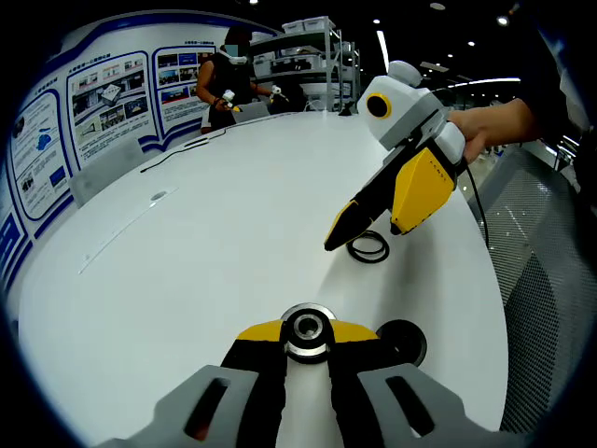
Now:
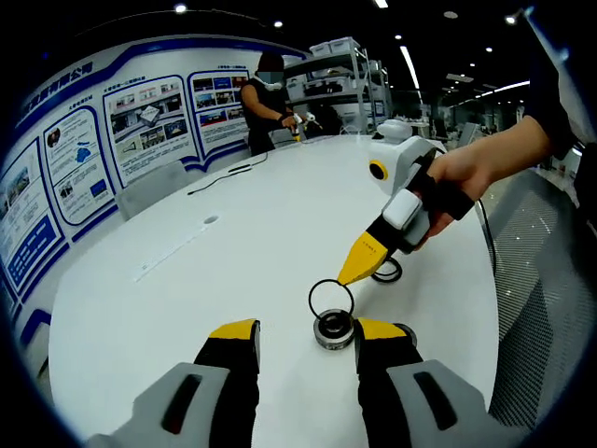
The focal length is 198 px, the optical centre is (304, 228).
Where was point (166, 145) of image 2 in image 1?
[125, 124]
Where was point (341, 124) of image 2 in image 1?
[307, 101]
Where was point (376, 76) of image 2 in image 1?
[347, 57]
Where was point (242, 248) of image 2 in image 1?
[190, 225]
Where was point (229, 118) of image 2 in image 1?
[192, 94]
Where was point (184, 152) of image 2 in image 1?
[143, 131]
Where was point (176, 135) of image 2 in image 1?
[136, 114]
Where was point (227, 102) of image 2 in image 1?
[190, 78]
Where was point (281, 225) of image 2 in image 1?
[235, 196]
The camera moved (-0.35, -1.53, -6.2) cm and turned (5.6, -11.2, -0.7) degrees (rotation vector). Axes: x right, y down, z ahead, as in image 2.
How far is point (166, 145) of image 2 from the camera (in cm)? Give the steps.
Match in image 1: (125, 124)
Lens distortion: too large to triangulate
Depth by eye ~ 153.9 cm
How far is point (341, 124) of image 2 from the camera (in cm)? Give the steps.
Match in image 1: (307, 101)
Lens distortion: too large to triangulate
Depth by eye ~ 229.7 cm
